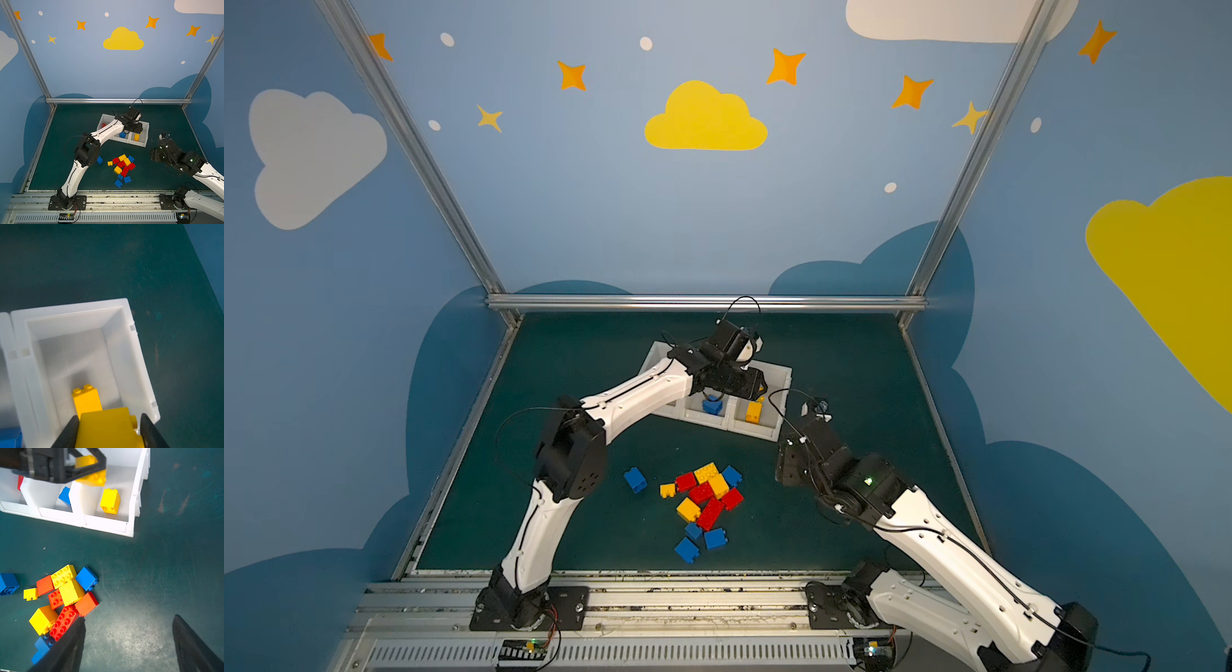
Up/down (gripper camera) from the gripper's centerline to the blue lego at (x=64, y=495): Up
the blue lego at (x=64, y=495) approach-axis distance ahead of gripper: 26.8 centimeters
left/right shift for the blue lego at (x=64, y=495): Left by 14.7 centimeters
